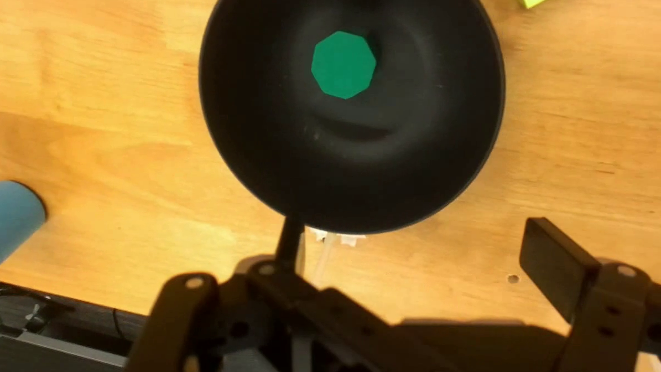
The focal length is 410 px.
which is nearer, the bowl at pixel (240,103) or the point at (484,265) -> the bowl at pixel (240,103)
